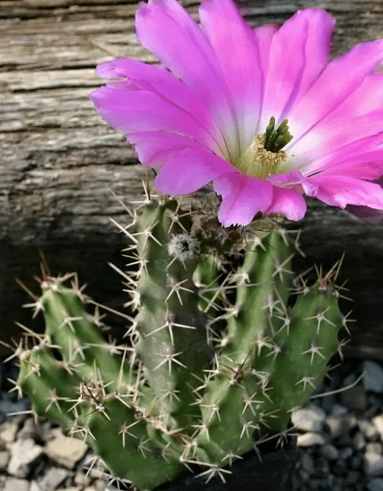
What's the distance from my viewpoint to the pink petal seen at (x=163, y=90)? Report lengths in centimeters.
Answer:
26.9 centimeters from the camera.
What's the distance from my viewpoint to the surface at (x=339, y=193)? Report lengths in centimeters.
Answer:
25.8 centimeters from the camera.
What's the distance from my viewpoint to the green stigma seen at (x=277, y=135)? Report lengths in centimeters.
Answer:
29.2 centimeters from the camera.
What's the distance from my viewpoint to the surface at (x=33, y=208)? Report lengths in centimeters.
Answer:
42.1 centimeters from the camera.
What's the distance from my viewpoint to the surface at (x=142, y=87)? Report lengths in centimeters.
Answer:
26.5 centimeters from the camera.
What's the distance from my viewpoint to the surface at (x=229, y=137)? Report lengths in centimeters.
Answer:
30.7 centimeters from the camera.
